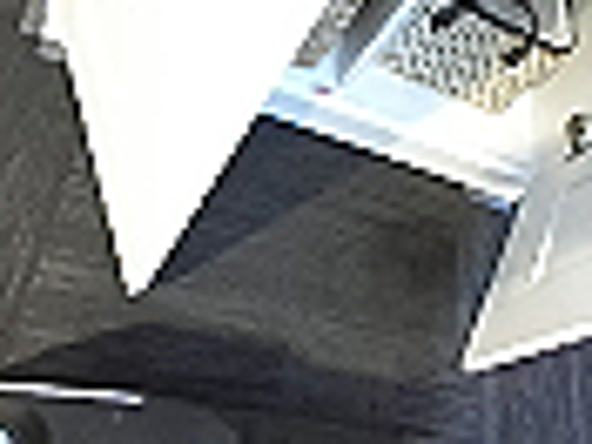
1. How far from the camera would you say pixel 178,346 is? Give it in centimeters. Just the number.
75.5
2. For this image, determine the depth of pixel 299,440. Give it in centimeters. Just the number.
54.2
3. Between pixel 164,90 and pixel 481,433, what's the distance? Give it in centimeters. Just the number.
68.4
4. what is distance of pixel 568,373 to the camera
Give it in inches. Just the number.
39.3
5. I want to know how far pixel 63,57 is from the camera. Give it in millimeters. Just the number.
836
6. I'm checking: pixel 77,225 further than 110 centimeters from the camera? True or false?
False.
